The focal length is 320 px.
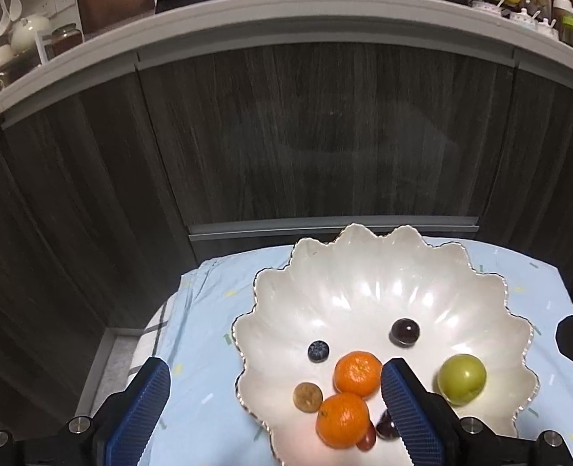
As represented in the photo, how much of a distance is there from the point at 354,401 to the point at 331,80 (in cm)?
40.3

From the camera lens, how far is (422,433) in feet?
0.230

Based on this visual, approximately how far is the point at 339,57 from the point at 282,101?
0.108 m

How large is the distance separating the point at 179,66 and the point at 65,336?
0.691 m

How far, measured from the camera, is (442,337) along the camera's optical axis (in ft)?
0.988

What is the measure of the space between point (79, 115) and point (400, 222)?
601mm

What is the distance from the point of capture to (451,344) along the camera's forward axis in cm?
29.2

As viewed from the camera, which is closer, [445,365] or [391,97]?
[445,365]

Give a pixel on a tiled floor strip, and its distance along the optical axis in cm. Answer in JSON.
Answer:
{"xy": [109, 364], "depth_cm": 79.6}

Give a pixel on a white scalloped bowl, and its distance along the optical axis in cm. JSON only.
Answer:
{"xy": [361, 242], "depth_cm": 34.7}

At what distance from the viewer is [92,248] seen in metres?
0.620

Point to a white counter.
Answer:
[279,1]

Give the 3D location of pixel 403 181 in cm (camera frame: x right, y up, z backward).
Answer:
(19.9, 9.3, -51.3)

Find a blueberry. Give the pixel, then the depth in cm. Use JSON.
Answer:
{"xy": [318, 350], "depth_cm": 28.8}

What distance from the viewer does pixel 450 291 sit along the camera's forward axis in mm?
314

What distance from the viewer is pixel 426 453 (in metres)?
0.064

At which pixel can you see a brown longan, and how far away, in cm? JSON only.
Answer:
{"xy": [308, 397], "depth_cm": 24.3}

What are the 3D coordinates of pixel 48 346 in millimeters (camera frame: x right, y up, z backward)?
(-575, -252, -562)

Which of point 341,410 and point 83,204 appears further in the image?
point 83,204

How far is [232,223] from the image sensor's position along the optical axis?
580 mm

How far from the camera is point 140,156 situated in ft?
1.605

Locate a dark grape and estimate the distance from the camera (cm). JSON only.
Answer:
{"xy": [405, 331], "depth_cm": 29.3}

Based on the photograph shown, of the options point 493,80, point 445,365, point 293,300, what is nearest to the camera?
point 445,365
